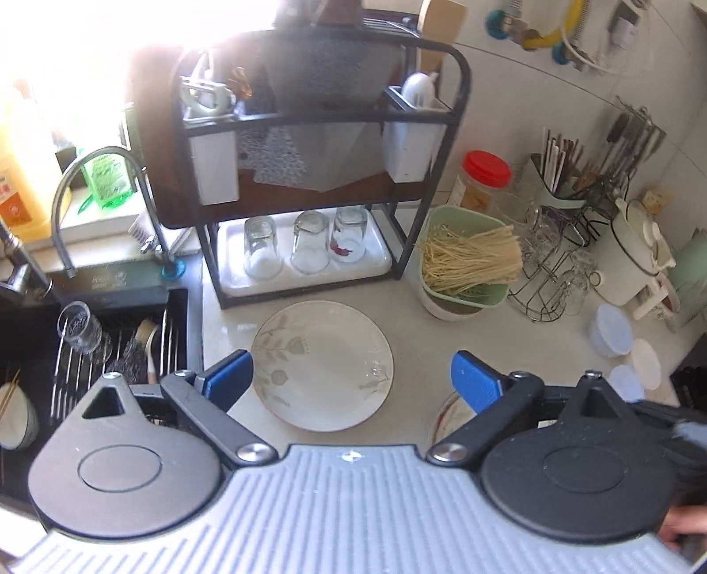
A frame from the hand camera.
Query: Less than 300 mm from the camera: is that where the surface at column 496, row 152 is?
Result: nope
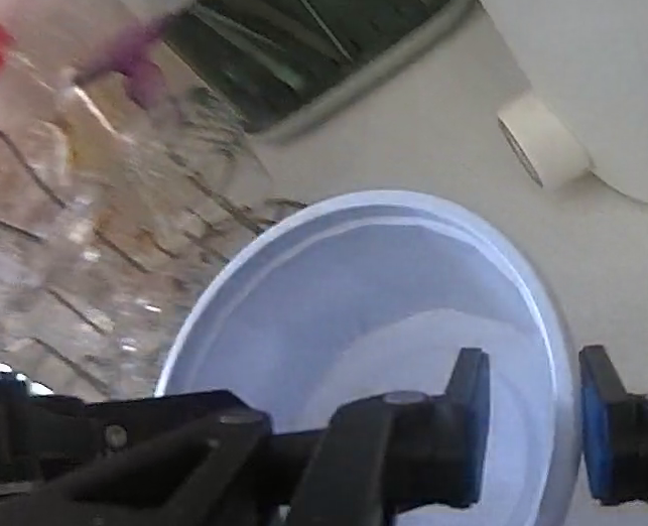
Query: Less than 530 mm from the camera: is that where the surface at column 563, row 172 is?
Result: yep
